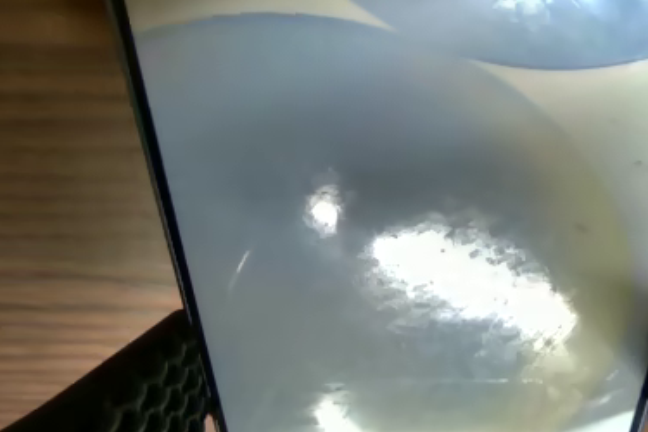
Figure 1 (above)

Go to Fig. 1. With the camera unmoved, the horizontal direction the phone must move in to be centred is left.
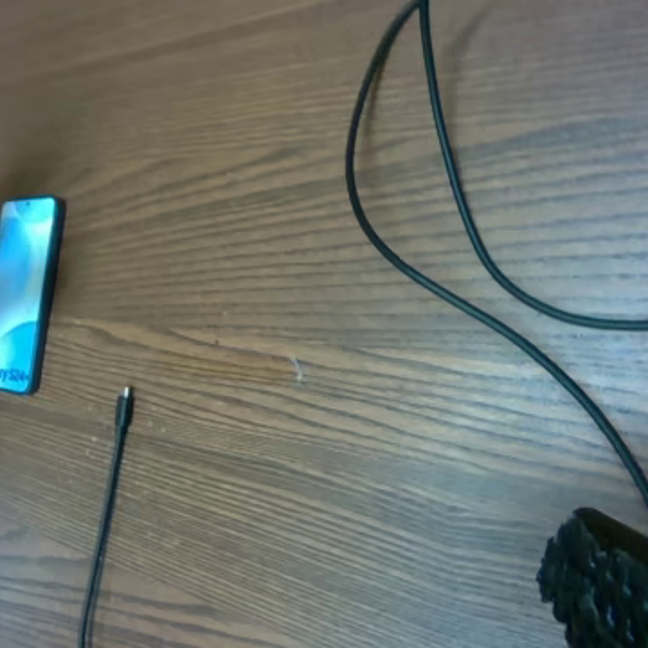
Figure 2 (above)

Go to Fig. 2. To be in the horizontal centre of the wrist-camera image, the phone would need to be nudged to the right.
